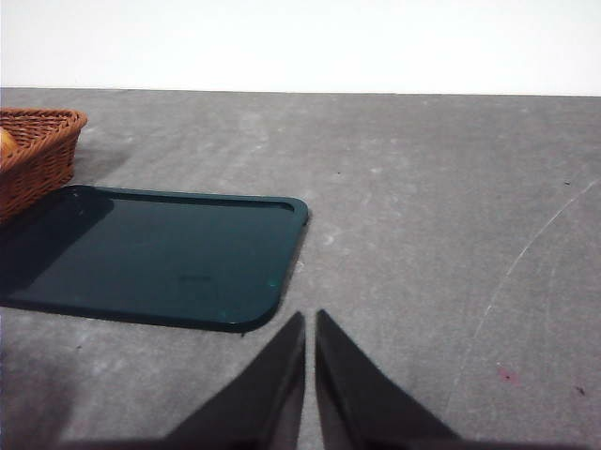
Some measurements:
Measured from the camera, the spot at 535,21 is 59.6 cm away.
The spot at 49,174 has a depth from the camera of 43.5 cm.
The spot at 72,336 has a depth from the camera of 27.9 cm.
The range from the camera to the spot at 230,162 is 49.8 cm.
